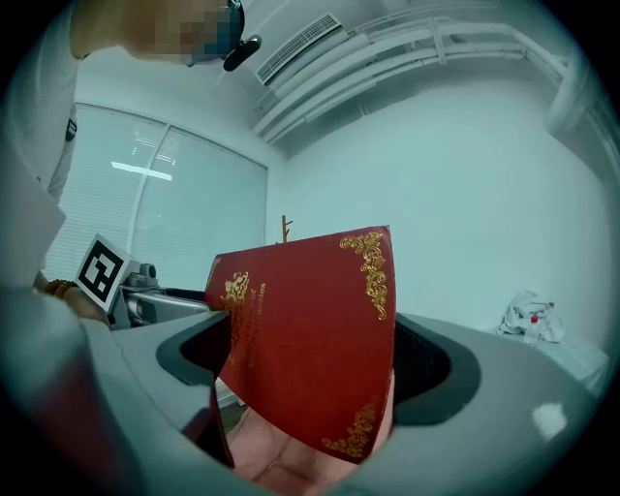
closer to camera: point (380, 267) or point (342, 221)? point (380, 267)
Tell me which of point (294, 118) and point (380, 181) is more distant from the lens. point (294, 118)
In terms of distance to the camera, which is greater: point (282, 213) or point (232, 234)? point (282, 213)
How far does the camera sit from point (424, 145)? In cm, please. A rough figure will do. ~78 cm
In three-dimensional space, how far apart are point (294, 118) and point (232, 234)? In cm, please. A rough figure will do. ~131 cm
